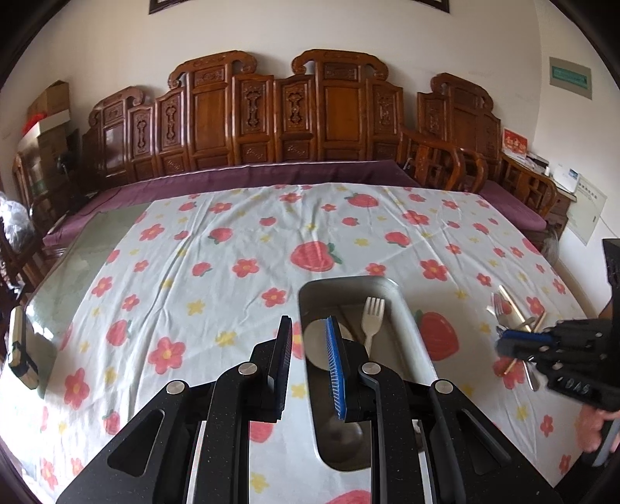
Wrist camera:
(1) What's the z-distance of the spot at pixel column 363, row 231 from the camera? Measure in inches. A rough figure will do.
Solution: The depth is 18 in.
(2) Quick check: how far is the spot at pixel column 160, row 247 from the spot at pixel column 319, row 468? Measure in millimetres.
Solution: approx 465 mm
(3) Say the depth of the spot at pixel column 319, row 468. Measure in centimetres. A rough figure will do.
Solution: Depth: 16 cm.
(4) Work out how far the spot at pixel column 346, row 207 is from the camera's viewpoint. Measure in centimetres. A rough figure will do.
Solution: Its depth is about 53 cm.
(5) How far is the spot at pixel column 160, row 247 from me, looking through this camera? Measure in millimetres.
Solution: It's roughly 419 mm from the lens.
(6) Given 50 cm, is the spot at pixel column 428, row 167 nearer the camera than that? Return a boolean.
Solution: false
